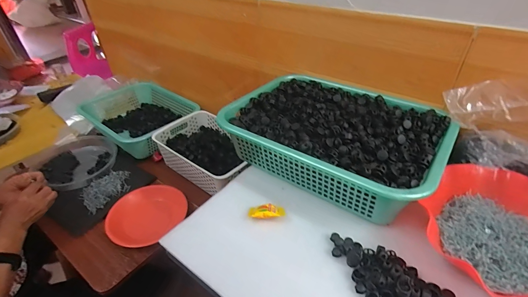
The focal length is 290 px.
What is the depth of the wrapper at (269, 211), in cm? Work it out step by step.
Edge pixels: (248, 212), (284, 210)
Physical size ≈ 6.0 cm
Size in pixels = √((284 - 248)² + (212 - 210)²) = 36 px
Distance from the camera = focal length × physical size / size in pixels = 290 × 6.0 / 36 = 48.3 cm
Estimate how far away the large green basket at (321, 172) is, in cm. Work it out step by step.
Edge pixels: (219, 110), (436, 189)
Physical size ≈ 45.5 cm
Size in pixels = √((436 - 219)² + (189 - 110)²) = 231 px
Distance from the camera = focal length × physical size / size in pixels = 290 × 45.5 / 231 = 57.1 cm
